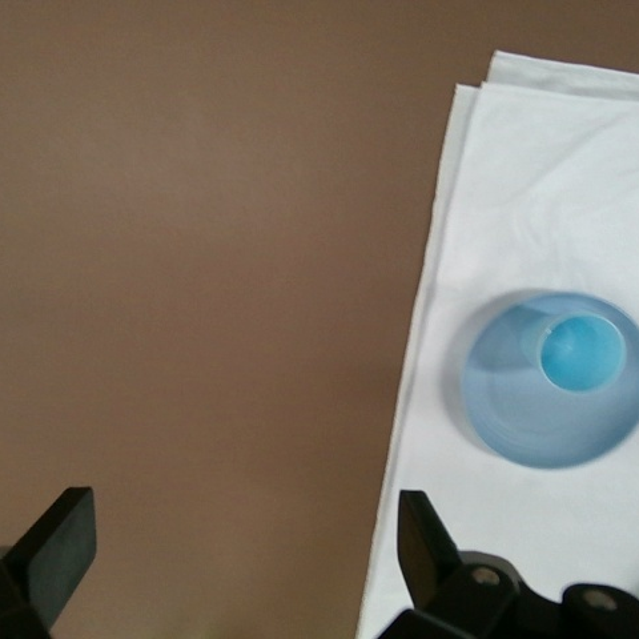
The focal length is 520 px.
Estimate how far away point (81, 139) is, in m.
0.58
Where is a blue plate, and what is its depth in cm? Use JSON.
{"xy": [538, 425], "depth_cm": 57.2}
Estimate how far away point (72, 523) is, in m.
0.14
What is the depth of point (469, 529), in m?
0.61
